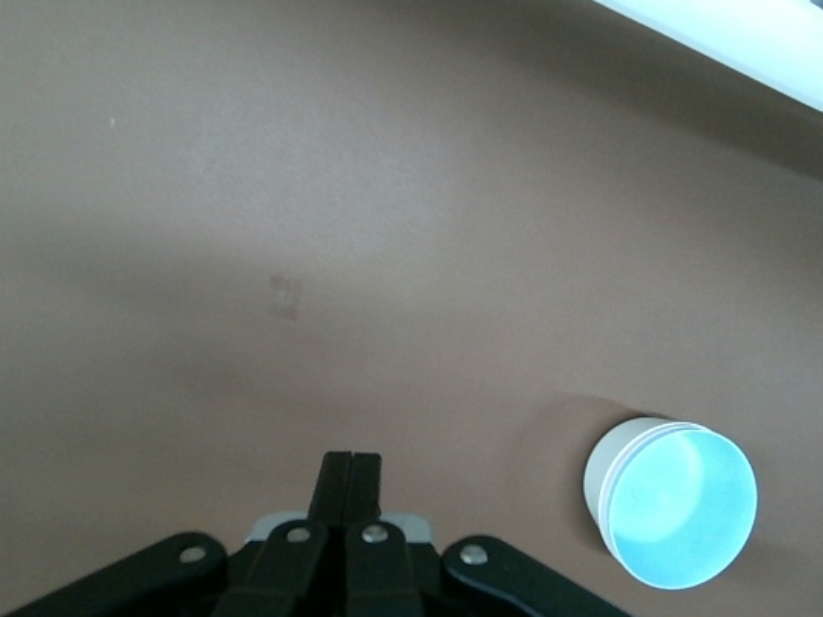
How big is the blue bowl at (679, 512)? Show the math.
True size ~ 12.9 cm
Edge pixels: (635, 419), (714, 577)
Apparent size = sqrt((714 - 635)**2 + (577 - 419)**2) = 177 px
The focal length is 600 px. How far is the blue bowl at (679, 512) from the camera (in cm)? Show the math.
Distance from the camera = focal length * true size / apparent size = 600 * 12.9 / 177 = 43.7 cm
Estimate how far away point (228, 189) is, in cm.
40.5
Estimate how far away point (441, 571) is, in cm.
10.9
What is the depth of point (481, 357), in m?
0.447
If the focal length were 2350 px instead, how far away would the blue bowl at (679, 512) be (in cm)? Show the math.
Distance from the camera = focal length * true size / apparent size = 2350 * 12.9 / 177 = 171.3 cm
